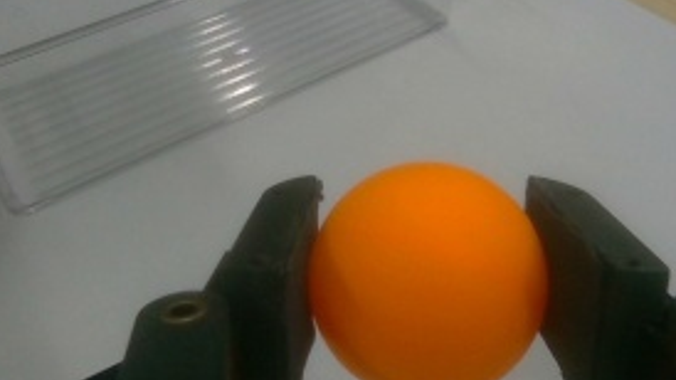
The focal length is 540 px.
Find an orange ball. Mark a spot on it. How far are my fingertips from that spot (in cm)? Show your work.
Where the fingertips would meet: at (416, 213), depth ≈ 11.2 cm
Orange ball: at (428, 262), depth ≈ 7.6 cm
Forward = object depth - fingertip depth = 7.6 - 11.2 = -3.6 cm
Right of the fingertips ≈ -0.1 cm
Down from the fingertips ≈ 0.5 cm
Total distance = √(forward² + right² + down²) = √((-3.6)² + (-0.1)² + 0.5²) = 3.6 cm
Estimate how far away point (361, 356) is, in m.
0.079
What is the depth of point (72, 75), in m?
0.292
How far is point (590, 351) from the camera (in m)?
0.072
